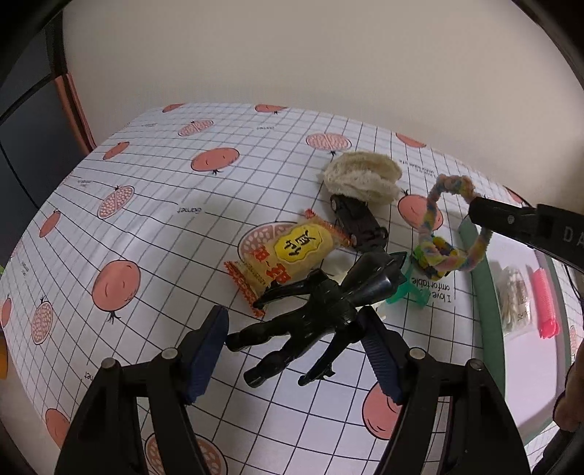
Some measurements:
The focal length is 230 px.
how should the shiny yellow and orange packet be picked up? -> pinch it gently so it doesn't get crushed
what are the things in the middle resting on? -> they're on a table with a white checked covering that has red fruit pictures on it.
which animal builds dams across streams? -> a beaver
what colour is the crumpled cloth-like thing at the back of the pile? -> it's a cream or beige colour.
How far back from the lens is the spot seen at [446, 246]? -> Approx. 17.4 cm.
